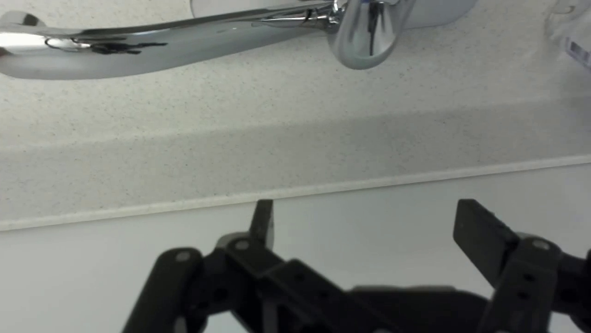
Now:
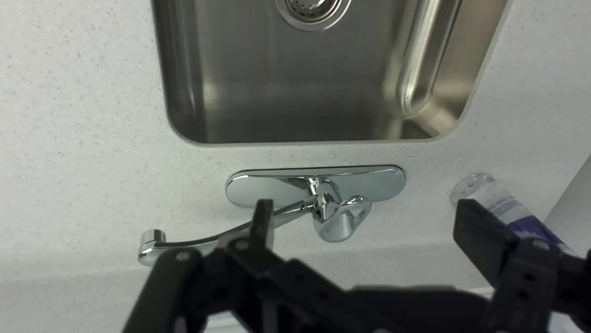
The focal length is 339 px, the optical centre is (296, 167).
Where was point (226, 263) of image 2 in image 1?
on the gripper
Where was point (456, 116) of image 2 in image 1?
out of view
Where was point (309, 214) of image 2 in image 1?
[326, 56]
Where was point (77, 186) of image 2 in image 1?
out of view
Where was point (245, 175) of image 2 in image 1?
out of view
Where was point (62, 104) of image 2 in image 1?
out of view
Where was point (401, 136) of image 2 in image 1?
out of view
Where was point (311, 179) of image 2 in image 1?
out of view
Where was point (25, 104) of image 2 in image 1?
out of view
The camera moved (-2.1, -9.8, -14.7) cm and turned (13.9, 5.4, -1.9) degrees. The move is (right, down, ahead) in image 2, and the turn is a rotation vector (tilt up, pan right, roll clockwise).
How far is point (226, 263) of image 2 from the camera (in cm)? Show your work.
Match in image 1: it moves with the camera, so can't triangulate
Estimated depth ≈ 11.1 cm
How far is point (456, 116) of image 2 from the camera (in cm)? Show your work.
Match in image 1: out of view, so can't triangulate
Estimated depth ≈ 47.8 cm
